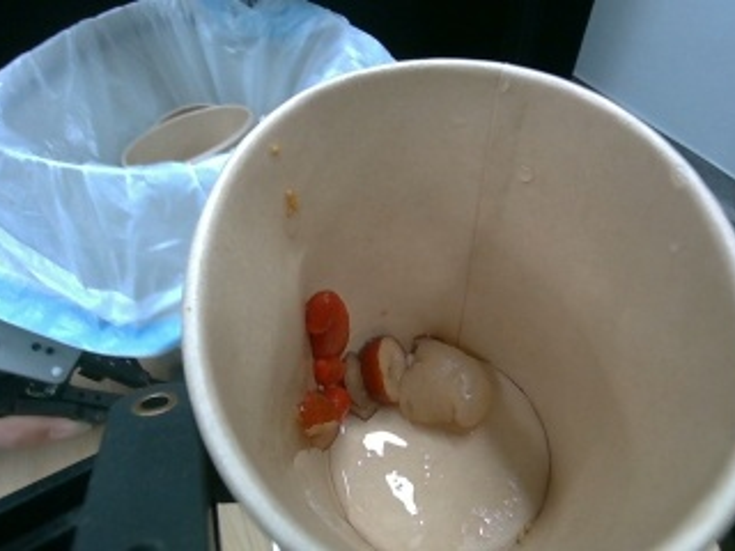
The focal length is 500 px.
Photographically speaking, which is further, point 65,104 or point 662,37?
point 662,37

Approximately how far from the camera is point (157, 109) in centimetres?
38.8

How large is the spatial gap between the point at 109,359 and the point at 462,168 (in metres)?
0.348

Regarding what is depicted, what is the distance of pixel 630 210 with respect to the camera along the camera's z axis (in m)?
0.084

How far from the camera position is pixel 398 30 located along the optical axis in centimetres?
143.1

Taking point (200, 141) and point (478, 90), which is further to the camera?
point (200, 141)

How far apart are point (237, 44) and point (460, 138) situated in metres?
0.311

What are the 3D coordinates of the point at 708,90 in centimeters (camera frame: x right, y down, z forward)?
(95.3, -51.7, 132.2)

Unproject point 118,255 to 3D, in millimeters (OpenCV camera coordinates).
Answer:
(-120, -10, 250)

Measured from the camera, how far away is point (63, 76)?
32.5 cm

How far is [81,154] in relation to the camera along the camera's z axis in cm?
32.5

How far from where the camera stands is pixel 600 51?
159.9 centimetres

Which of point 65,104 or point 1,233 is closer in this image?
point 1,233

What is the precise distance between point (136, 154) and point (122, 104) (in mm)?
40

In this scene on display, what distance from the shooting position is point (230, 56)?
36.7cm

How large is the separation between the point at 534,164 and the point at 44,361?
0.980 feet

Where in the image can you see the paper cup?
(478, 311)

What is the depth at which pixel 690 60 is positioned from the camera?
1.338 meters
